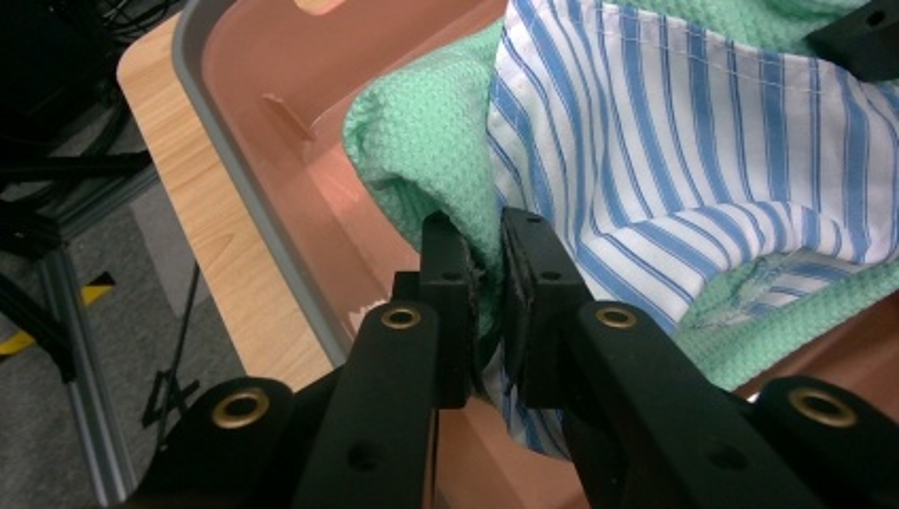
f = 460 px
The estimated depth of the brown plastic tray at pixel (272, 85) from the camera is 22 centimeters.
